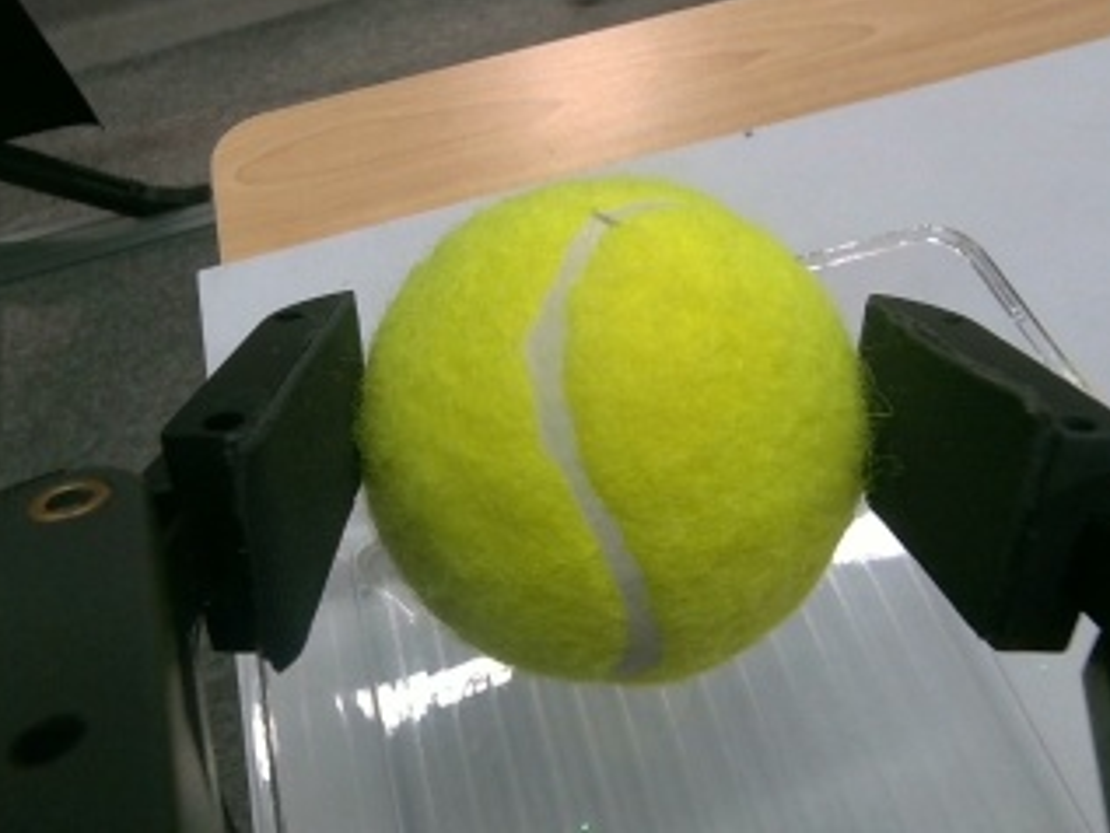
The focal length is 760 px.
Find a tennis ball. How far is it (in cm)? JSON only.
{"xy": [614, 404], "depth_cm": 8.4}
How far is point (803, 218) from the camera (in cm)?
25.7
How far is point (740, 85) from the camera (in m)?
0.319
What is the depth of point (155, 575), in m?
0.064
